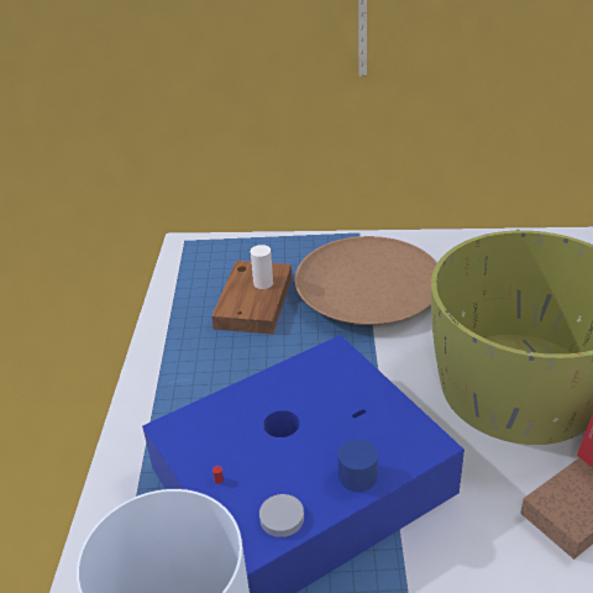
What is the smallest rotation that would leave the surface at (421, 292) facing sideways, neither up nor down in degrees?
68
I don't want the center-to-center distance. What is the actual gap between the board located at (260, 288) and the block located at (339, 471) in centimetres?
9
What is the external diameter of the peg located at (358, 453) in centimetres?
3
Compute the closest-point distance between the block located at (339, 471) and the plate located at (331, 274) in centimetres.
6
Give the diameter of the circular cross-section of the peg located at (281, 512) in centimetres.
3
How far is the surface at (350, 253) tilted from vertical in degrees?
66
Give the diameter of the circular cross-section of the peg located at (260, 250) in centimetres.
2
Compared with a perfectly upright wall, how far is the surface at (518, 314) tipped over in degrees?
11
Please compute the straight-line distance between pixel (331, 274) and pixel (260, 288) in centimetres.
9
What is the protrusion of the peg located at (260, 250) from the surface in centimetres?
4
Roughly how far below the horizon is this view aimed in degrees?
37
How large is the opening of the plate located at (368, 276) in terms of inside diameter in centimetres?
15
